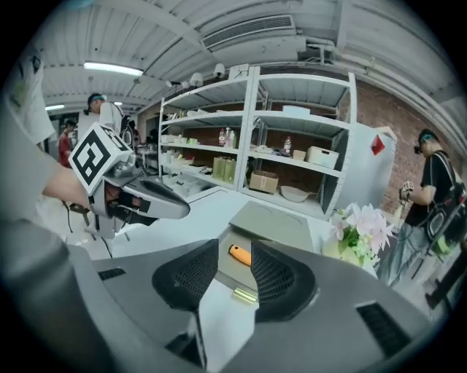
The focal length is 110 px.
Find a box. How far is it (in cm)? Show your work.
Pixel: (263, 181)
Edge pixels: (251, 178), (277, 184)
Span in pixels = sqrt((277 - 251)^2 + (184 - 178)^2) = 27 px
True span: about 27.8 cm
Depth = focal length * true span / span in pixels = 110 * 27.8 / 27 = 113.3 cm
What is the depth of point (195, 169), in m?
1.55
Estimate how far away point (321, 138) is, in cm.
118.2
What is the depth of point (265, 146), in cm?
116.8
